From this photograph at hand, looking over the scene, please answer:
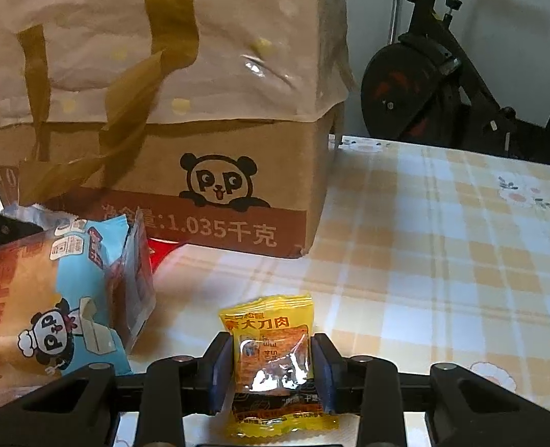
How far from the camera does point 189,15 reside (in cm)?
16.6

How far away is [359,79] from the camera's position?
1492 mm

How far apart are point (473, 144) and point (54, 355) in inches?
48.87

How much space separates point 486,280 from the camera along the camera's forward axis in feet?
0.678

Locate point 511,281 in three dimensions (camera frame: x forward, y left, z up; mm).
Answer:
(204, -149, -34)

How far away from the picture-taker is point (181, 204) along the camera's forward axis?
23.0 centimetres

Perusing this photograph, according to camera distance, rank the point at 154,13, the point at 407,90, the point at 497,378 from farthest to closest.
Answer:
the point at 407,90
the point at 154,13
the point at 497,378

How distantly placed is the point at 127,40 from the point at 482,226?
270 mm

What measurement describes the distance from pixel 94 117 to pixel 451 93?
115.8 cm

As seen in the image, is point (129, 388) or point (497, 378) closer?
point (129, 388)

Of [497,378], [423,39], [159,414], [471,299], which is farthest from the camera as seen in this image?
[423,39]

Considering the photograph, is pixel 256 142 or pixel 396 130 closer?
pixel 256 142

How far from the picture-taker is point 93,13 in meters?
0.175

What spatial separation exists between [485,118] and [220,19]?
3.362 ft

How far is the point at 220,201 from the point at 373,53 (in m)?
1.503

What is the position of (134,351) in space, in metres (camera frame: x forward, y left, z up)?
(0.171, 0.069, -0.062)

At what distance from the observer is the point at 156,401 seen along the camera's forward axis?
7.1 cm

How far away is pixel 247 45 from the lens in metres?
0.169

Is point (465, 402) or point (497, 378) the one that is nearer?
point (465, 402)

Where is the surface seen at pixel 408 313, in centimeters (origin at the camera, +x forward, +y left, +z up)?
(18.9, -7.1, -4.6)

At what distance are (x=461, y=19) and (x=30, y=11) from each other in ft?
4.832

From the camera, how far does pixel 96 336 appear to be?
0.139 metres

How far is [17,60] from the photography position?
0.204 meters
